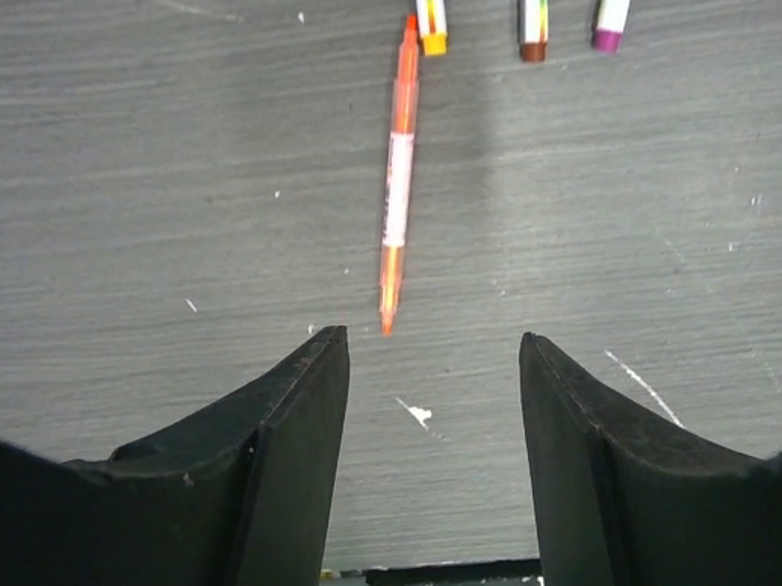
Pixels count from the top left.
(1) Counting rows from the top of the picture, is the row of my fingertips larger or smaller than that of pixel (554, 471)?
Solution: Smaller.
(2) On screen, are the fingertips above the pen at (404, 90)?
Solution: No.
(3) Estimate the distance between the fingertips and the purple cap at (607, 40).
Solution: Roughly 5.9 inches.
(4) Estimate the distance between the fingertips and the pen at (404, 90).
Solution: Roughly 5.0 inches.
